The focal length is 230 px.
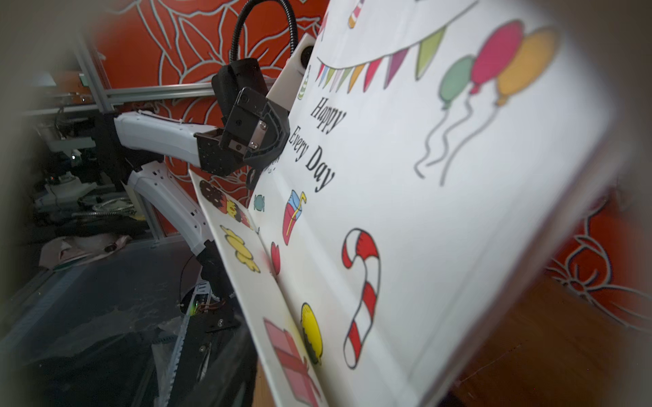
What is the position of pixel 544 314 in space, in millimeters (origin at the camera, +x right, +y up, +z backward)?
(462, -223, -467)

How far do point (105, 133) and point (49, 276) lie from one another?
54.5cm

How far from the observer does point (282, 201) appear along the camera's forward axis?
6.63 inches

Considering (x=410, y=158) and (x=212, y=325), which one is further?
(x=212, y=325)

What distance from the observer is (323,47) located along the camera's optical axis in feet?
0.580

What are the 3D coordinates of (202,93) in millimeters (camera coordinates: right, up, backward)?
(-323, 271, -630)

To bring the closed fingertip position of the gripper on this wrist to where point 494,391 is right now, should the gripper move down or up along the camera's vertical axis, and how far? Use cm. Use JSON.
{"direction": "down", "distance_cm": 23.5}

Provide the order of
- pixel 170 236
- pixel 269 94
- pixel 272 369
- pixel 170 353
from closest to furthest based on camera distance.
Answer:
1. pixel 272 369
2. pixel 269 94
3. pixel 170 353
4. pixel 170 236

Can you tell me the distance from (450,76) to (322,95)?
108 mm

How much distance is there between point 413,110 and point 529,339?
22.82 inches

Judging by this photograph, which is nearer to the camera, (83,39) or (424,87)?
(424,87)

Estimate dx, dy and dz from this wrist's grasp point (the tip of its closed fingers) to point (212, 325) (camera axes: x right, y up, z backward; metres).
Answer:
(-0.225, -0.199, -0.384)

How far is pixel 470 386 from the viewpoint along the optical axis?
368mm

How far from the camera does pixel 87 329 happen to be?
49.0cm

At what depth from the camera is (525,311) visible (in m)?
0.477

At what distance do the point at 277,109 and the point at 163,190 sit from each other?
34.1cm

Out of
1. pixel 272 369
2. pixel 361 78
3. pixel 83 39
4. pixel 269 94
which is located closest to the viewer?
pixel 272 369

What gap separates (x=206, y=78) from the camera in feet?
2.072

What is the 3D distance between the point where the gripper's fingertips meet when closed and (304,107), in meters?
0.150

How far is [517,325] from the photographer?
451mm

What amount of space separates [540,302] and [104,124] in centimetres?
91.6

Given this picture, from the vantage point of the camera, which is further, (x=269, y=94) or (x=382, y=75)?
(x=269, y=94)

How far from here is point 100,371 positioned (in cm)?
41.7

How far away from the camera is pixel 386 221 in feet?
0.236

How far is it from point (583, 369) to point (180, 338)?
727 mm

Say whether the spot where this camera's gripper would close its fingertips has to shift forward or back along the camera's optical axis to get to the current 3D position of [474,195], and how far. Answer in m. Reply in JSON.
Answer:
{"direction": "back", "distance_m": 0.046}

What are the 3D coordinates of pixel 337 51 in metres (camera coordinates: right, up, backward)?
(0.012, 0.092, -0.152)
